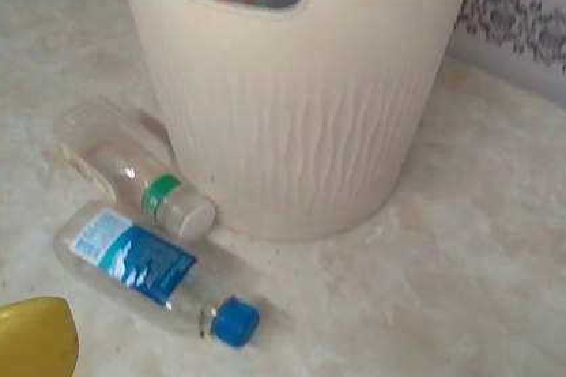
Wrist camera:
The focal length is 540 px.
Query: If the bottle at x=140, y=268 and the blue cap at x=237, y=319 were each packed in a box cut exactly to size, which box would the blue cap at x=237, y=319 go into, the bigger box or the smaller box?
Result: the smaller box
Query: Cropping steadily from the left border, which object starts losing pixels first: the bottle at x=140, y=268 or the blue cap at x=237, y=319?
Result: the bottle
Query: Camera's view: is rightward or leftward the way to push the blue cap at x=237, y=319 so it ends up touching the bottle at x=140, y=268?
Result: leftward
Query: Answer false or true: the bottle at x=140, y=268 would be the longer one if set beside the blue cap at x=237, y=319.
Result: true
